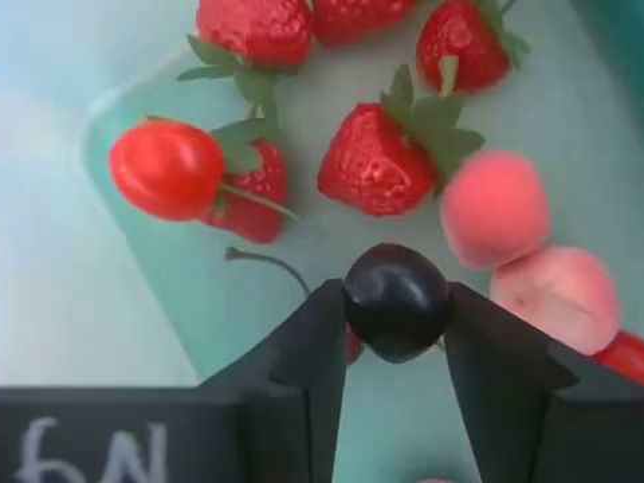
Distance of the point at [235, 89] from the lens?
Answer:
about 6.0 inches
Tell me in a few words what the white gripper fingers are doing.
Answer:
The fingers are black; they're gripping a dark round item.
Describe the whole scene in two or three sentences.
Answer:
A black gripper holds a dark, shiny round item above a pale green surface that looks like a tray or bin. Several red strawberries with green leaves lie around it, along with a glossy red tomato-like fruit and two fuzzy pink round fruits. A thin dark stem is visible near the gripper's left finger.
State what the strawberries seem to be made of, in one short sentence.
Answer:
They seem to be made of molded plastic, like artificial fruit.
Estimate the camera's range to the point at [325, 317].
Answer:
about 3.3 inches
